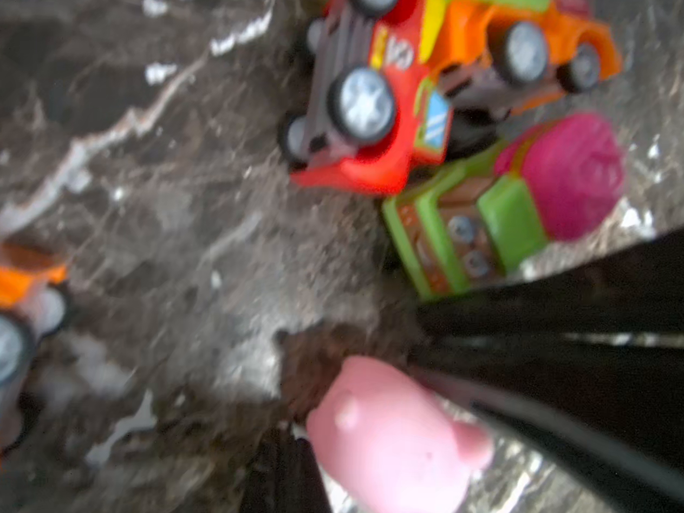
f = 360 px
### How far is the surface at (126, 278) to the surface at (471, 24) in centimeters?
9

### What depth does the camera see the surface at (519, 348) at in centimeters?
8

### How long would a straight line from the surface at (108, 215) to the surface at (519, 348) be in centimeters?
9

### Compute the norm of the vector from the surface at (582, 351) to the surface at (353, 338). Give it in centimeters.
5

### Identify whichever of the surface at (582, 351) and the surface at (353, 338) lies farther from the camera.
surface at (353, 338)

